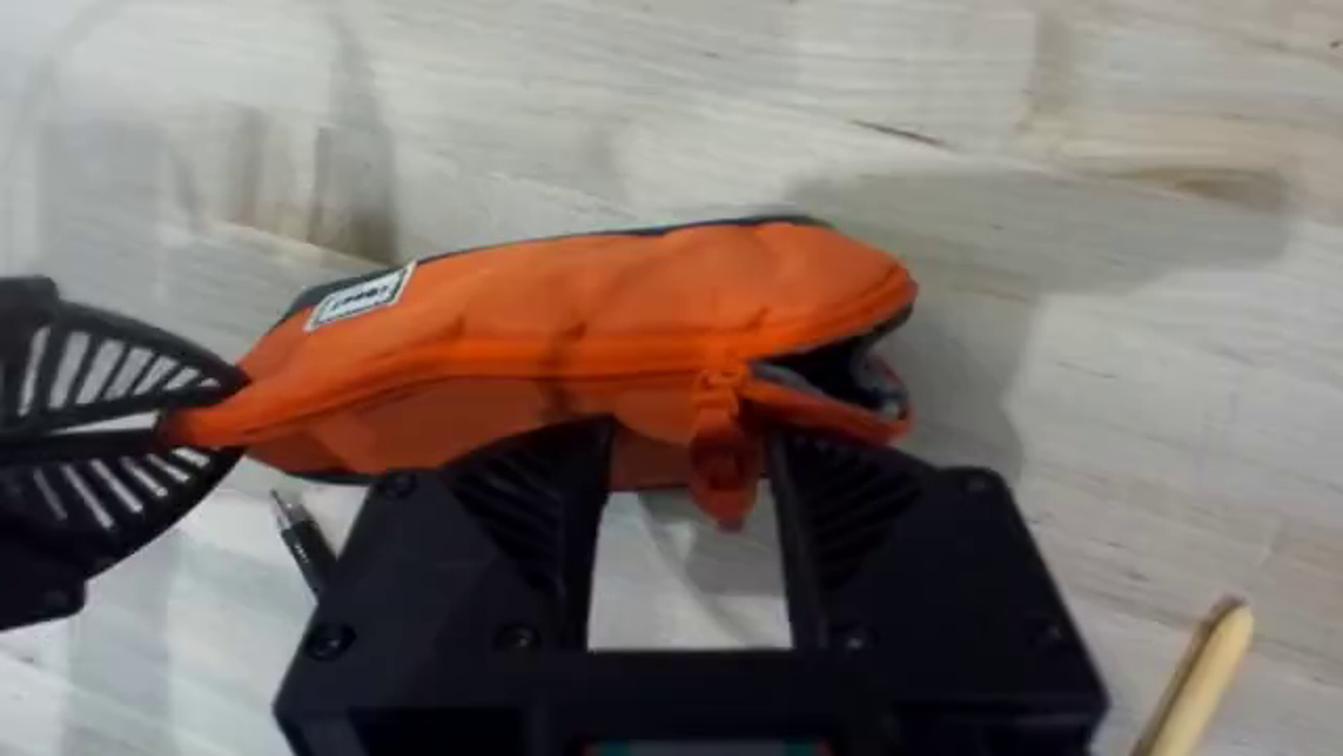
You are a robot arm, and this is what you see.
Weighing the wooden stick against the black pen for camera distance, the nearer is the wooden stick.
